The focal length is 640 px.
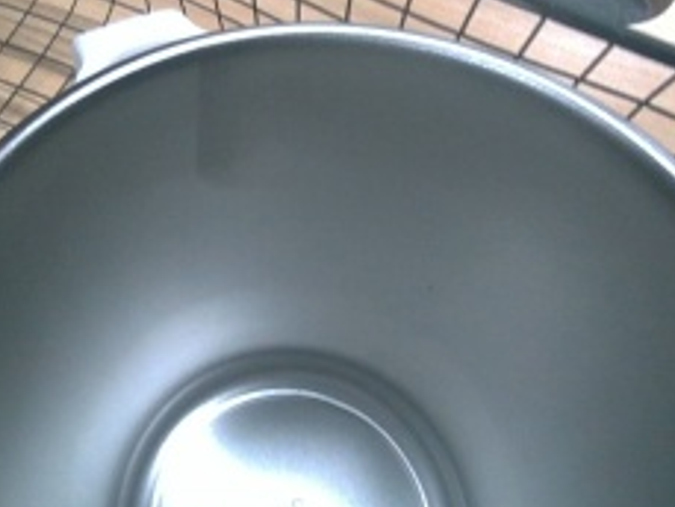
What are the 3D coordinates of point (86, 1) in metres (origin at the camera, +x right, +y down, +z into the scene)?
(-0.084, -0.085, 0.202)

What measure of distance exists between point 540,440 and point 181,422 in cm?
5.9

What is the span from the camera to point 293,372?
0.389 feet

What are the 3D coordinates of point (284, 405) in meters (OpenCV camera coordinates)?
(-0.010, 0.028, 0.119)

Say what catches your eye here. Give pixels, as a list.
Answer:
- steel cup [352, 299]

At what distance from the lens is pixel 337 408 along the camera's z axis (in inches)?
4.73

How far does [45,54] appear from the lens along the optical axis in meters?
0.192

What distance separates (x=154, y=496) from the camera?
10.7cm

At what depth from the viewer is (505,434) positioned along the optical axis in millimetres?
102

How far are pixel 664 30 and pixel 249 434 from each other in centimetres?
19.9

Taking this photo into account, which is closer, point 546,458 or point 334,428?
point 546,458

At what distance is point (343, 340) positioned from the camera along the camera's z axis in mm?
113

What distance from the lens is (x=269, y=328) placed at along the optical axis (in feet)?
0.367

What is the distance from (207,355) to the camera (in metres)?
0.110

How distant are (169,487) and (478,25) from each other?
17.7 cm
